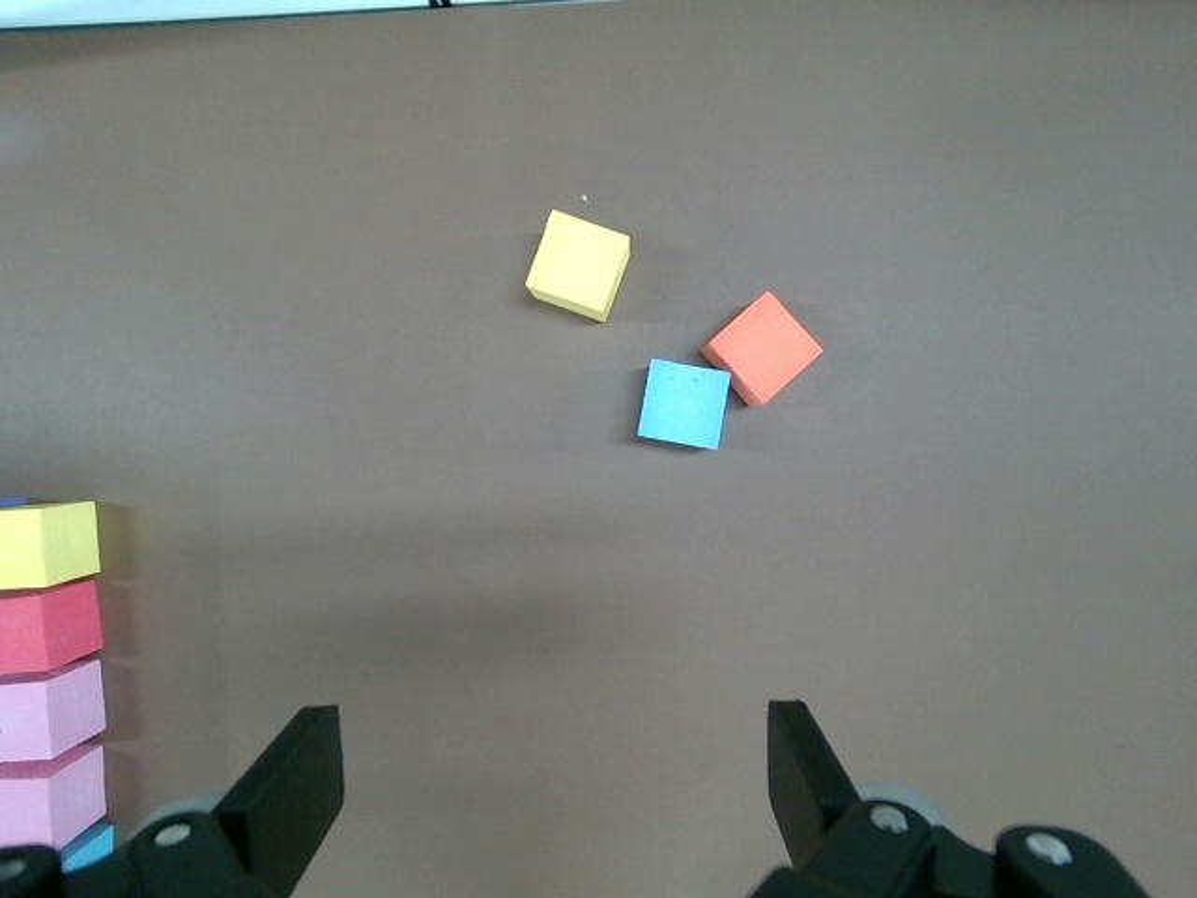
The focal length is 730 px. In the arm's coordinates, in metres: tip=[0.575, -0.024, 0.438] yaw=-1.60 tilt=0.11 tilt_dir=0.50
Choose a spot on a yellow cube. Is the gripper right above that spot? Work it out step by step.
Yellow cube: pixel (580, 262)
Going straight down, the gripper lands at: (616, 513)
Error right in the picture: about -0.022 m
Error up in the picture: about 0.194 m
Picture right, in the arm's axes = (cos(yaw), sin(yaw)) = (cos(-1.60), sin(-1.60)) = (-0.029, -1.000)
Picture up, in the arm's axes = (-sin(yaw), cos(yaw)) = (1.000, -0.029)
Move = error right * picture right + error up * picture up = -0.022 * (-0.029, -1.000) + 0.194 * (1.000, -0.029) = (0.195, 0.016) m
New position = tip + move = (0.575, -0.024) + (0.195, 0.016) = (0.770, -0.008) m
Distance to move = sqrt(0.195^2 + 0.016^2) = 0.196 m
Lined up (within 0.02 m)? 0.196 >= 0.02, so no
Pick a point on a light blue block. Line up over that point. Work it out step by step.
Light blue block: pixel (683, 410)
Going straight down, the gripper lands at: (616, 513)
Error right in the picture: about 0.054 m
Error up in the picture: about 0.083 m
Picture right, in the arm's axes = (cos(yaw), sin(yaw)) = (cos(-1.60), sin(-1.60)) = (-0.029, -1.000)
Picture up, in the arm's axes = (-sin(yaw), cos(yaw)) = (1.000, -0.029)
Move = error right * picture right + error up * picture up = 0.054 * (-0.029, -1.000) + 0.083 * (1.000, -0.029) = (0.081, -0.056) m
New position = tip + move = (0.575, -0.024) + (0.081, -0.056) = (0.656, -0.080) m
Distance to move = sqrt(0.081^2 + (-0.056)^2) = 0.098 m
Already lined up (within 0.02 m)? 0.098 >= 0.02, so no
